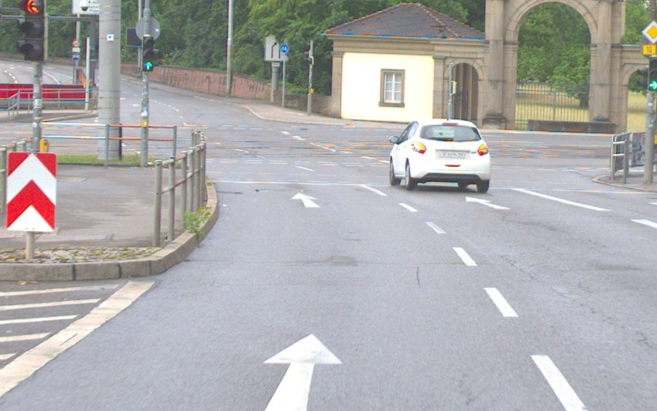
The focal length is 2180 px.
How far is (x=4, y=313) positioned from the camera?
58.3ft

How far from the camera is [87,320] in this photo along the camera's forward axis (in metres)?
17.1

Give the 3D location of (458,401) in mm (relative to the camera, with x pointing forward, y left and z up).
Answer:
(12181, -724, -1086)

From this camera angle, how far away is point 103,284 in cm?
2046

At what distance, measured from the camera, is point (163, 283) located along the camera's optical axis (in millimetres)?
20646

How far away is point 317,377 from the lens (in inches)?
525

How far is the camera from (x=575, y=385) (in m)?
13.0

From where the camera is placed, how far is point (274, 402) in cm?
1222

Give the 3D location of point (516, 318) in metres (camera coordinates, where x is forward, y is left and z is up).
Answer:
(17.51, -1.51, -0.90)

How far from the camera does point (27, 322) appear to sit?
16955 mm

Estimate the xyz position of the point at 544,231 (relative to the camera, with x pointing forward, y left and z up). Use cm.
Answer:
(3024, -300, -37)

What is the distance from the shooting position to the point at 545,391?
12.7m
